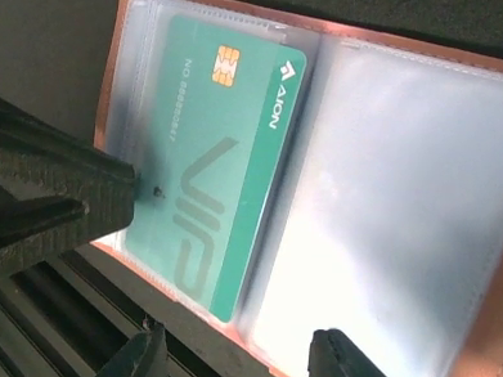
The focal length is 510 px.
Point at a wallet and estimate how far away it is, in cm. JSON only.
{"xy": [432, 179], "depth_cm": 11.3}
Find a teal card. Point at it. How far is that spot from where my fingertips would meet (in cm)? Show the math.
Where the fingertips would meet: at (238, 357), depth ≈ 9.6 cm
Teal card: at (227, 82), depth ≈ 14.9 cm
Ahead = object depth - fingertip depth = 14.9 - 9.6 = 5.3 cm
Right of the fingertips ≈ -0.2 cm
Down from the fingertips ≈ -6.2 cm
Straight-line distance = sqrt(ahead^2 + right^2 + down^2) = sqrt(5.3^2 + (-0.2)^2 + (-6.2)^2) = 8.2 cm
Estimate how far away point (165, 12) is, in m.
0.16
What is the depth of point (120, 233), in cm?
18.4
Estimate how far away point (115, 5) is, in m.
0.20
